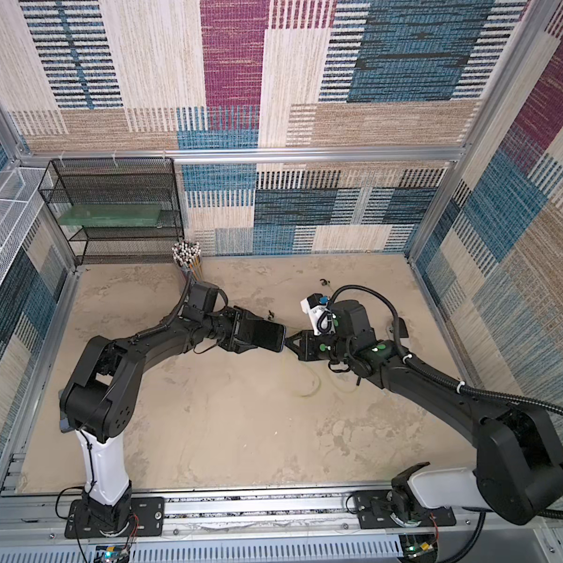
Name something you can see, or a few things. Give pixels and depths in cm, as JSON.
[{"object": "green board on shelf", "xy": [73, 215], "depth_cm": 104.0}, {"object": "black wire shelf rack", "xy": [123, 209], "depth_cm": 108.5}]
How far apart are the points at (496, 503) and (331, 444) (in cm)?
41.3
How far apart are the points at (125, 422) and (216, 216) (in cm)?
76.8
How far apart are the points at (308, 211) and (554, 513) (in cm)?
89.0
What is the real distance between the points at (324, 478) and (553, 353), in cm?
54.3
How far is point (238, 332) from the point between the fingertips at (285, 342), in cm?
12.1
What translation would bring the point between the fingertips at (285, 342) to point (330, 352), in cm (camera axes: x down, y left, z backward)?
0.2, -7.1, 12.5
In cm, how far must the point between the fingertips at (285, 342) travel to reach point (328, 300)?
15.4
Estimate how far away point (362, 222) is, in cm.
117.9
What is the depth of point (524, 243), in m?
0.80
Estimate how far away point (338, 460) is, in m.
0.82
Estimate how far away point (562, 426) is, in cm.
71.9
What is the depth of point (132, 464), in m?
0.82
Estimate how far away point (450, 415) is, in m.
0.51
